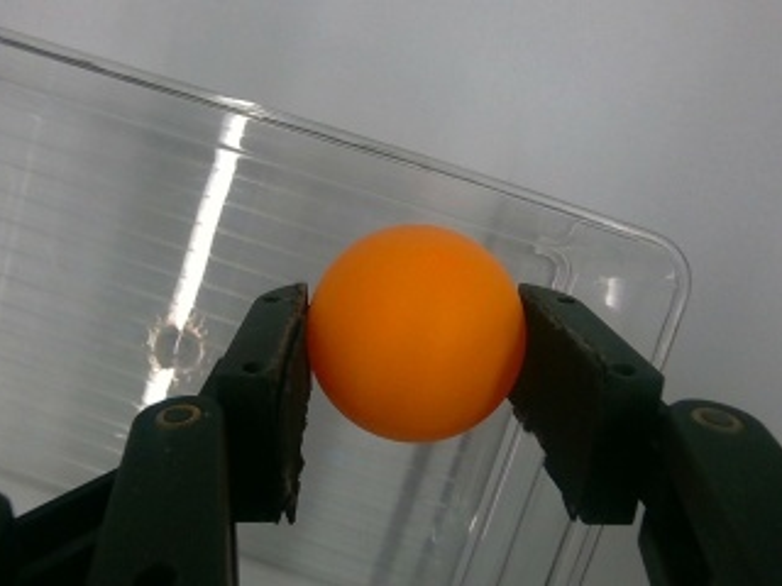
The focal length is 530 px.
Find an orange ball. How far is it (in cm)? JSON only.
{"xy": [414, 335], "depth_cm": 7.6}
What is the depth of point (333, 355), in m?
0.082
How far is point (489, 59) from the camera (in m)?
0.188
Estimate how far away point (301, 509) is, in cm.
20.7
